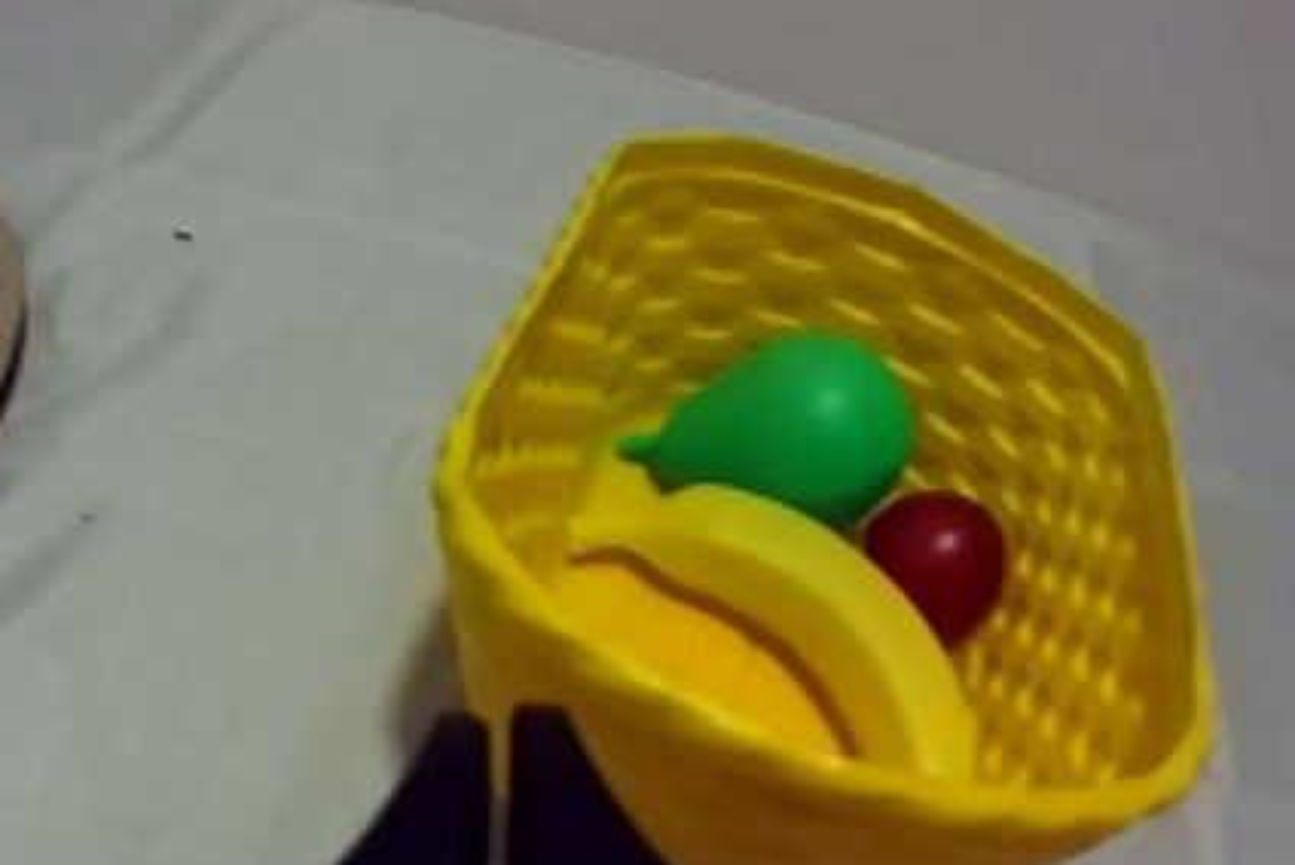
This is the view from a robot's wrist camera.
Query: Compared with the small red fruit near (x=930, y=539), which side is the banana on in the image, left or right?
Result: left
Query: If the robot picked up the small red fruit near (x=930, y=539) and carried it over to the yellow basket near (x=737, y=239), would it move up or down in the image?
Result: up
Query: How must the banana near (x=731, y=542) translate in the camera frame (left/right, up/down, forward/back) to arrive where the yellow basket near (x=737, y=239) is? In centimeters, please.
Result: 0.8 right, 9.4 up and 3.1 forward
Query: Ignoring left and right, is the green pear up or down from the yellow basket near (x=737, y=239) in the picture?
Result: down
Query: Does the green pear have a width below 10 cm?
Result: yes
